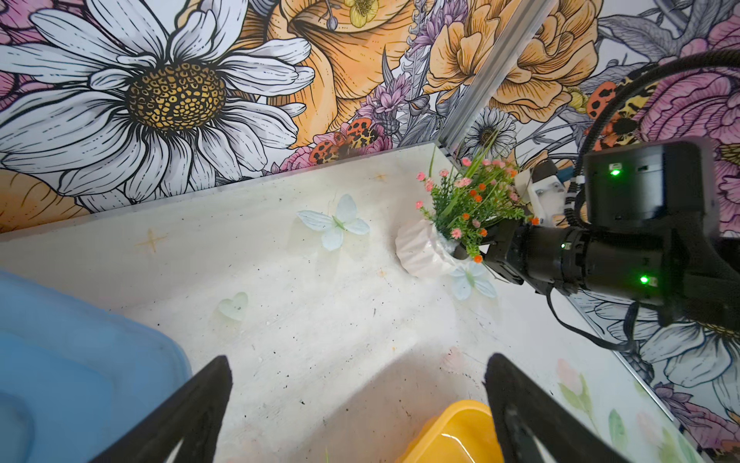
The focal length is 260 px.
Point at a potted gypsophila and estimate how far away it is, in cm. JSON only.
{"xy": [474, 195], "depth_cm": 32.4}
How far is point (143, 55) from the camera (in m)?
0.264
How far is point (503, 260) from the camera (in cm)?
27.9
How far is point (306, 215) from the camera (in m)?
0.428
